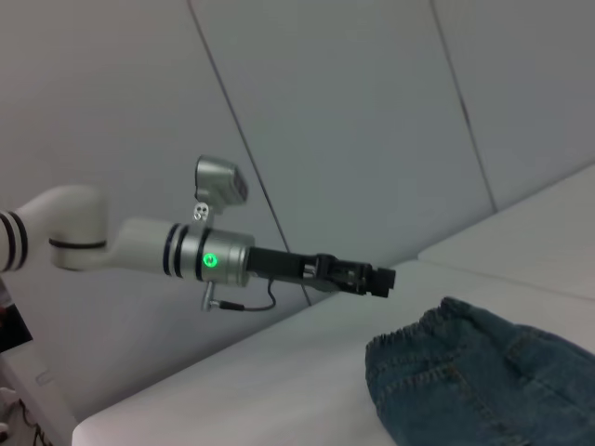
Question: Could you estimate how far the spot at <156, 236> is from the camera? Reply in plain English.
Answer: Maybe 0.595 m.

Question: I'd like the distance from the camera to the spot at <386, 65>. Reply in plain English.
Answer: 0.901 m.

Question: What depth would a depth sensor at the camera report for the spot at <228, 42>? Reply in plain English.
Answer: 0.821 m, roughly.

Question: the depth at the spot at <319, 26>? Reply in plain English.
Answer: 0.858 m.

